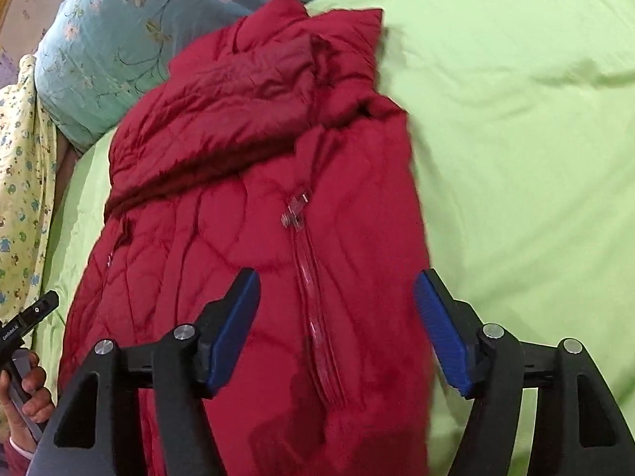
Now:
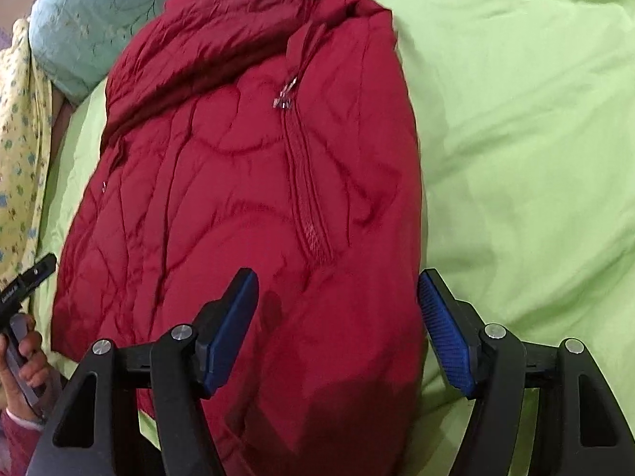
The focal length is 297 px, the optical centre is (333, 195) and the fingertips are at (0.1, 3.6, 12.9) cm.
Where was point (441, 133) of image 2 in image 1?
[457, 274]
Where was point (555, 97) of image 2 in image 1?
[575, 220]
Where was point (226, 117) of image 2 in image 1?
[233, 222]
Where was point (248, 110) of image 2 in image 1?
[256, 219]
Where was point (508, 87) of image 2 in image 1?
[528, 216]
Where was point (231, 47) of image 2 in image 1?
[236, 143]
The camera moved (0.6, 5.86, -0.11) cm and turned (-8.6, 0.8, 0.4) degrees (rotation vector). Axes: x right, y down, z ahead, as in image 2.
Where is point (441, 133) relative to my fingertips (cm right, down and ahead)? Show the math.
Match in image 1: (457, 274)
Lens distortion: too large to triangulate
Depth ≈ 17.1 cm
Right of the camera ≈ 6.6 cm
Down from the camera ≈ -3.8 cm
From the fingertips = (right, down, depth) - fingertips = (6.6, -3.8, 17.1) - (0.1, 3.6, 12.9) = (6.5, -7.4, 4.2) cm
Is that point where the fingertips would close? no
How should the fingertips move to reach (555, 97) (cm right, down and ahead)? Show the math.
Match in image 1: (575, 220)
Lens distortion: too large to triangulate
Depth ≈ 13.9 cm
Right of the camera ≈ 13.7 cm
Down from the camera ≈ -6.1 cm
From the fingertips = (right, down, depth) - fingertips = (13.7, -6.1, 13.9) - (0.1, 3.6, 12.9) = (13.6, -9.7, 1.0) cm
Is that point where the fingertips would close? no
